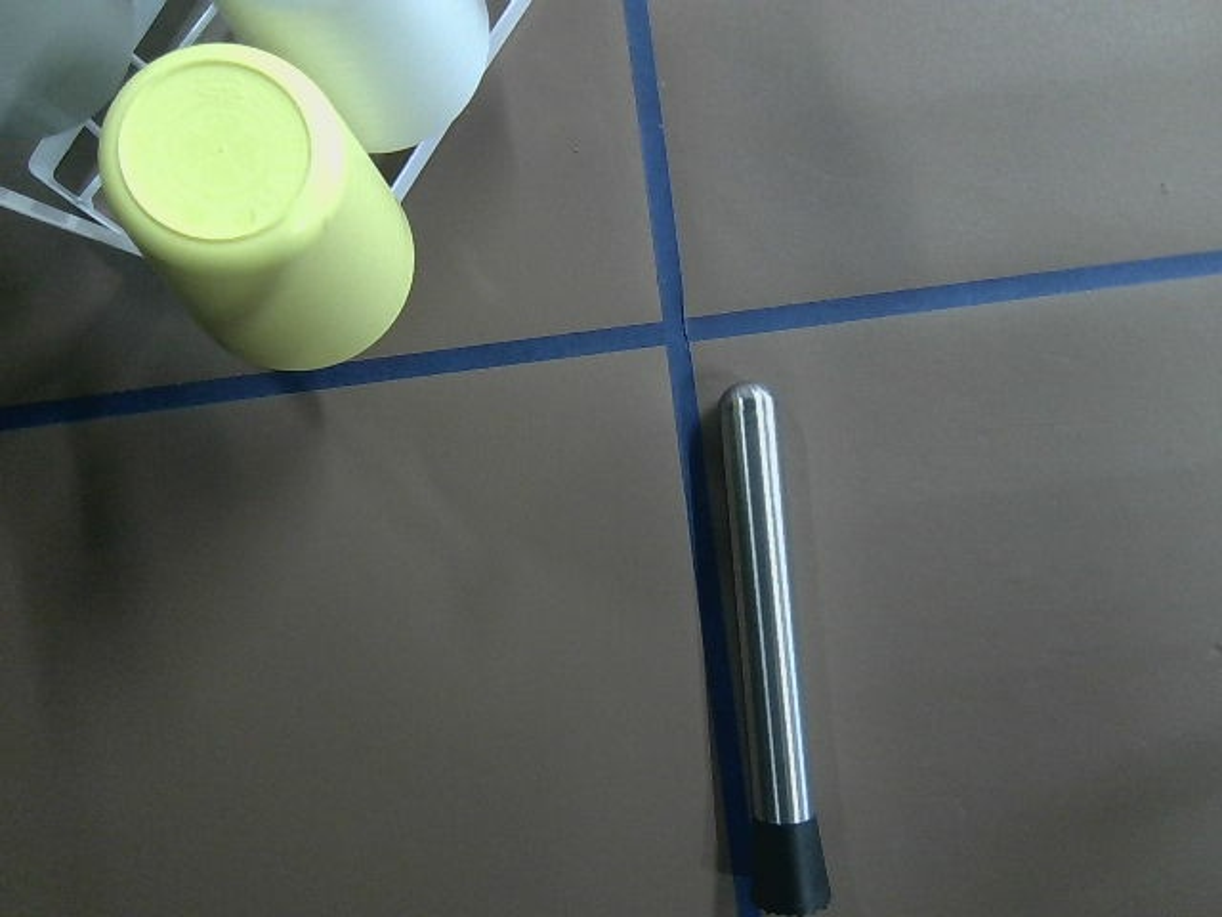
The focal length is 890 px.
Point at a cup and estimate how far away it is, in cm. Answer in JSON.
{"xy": [239, 182], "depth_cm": 20.9}
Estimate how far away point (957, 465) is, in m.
0.363
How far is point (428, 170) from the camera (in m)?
0.362
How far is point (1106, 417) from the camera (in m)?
0.362
